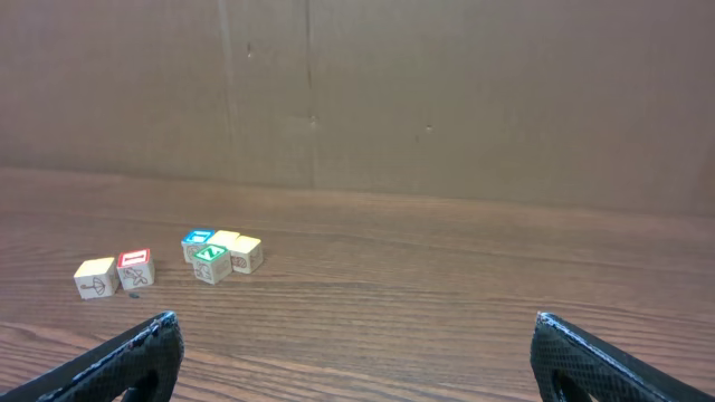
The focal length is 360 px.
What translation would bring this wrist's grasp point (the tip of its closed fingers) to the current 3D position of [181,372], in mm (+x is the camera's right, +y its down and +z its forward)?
(-145, 110, 206)

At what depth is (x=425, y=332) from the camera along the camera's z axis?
344 mm

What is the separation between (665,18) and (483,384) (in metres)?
0.515

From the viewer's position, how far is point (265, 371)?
30.3 centimetres

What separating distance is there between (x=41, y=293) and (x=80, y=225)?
0.167 metres

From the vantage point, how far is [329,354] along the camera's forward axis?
319mm

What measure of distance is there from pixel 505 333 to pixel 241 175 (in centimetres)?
51.2

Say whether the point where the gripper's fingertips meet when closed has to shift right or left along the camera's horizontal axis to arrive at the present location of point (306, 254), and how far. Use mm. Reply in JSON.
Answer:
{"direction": "left", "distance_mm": 60}

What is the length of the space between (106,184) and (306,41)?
18.00 inches

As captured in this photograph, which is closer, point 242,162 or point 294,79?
point 294,79

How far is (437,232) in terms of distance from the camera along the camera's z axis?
0.514 metres

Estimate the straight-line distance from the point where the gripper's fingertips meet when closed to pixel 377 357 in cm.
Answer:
24.6

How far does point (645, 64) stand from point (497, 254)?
33.3 cm

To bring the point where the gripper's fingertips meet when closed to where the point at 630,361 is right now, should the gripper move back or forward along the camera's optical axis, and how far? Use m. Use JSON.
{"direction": "back", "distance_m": 0.029}

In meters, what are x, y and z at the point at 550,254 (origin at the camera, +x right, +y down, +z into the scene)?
(0.252, 0.070, 0.463)

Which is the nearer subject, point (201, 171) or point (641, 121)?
point (641, 121)

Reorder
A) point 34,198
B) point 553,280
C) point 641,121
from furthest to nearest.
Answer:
point 34,198 → point 641,121 → point 553,280

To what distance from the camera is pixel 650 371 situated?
0.207 ft

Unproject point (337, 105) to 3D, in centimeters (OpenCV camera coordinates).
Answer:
(-2.7, -15.2, 58.8)

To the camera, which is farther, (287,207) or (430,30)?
(287,207)

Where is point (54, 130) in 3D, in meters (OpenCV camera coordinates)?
(-0.596, -0.138, 0.712)

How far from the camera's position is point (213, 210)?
22.59 inches

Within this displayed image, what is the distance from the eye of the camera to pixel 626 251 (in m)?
0.469

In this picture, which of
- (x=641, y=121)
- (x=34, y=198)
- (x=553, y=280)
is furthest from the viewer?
(x=34, y=198)

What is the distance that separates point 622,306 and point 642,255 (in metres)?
0.132

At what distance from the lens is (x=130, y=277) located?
0.392 metres

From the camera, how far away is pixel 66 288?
0.397 metres
